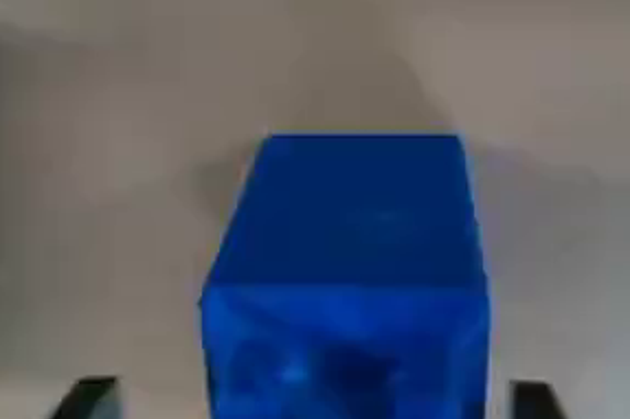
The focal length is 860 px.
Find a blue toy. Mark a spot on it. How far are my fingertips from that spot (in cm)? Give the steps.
Where the fingertips would meet: pixel (318, 409), depth ≈ 15.6 cm
Blue toy: pixel (341, 363), depth ≈ 12.3 cm
Ahead = object depth - fingertip depth = 12.3 - 15.6 = -3.3 cm
Right of the fingertips ≈ 0.5 cm
Down from the fingertips ≈ -1.7 cm
Distance = sqrt(ahead^2 + right^2 + down^2) = sqrt((-3.3)^2 + 0.5^2 + (-1.7)^2) = 3.7 cm
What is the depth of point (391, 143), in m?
0.185
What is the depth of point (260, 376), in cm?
12.3
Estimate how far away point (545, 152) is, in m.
0.192
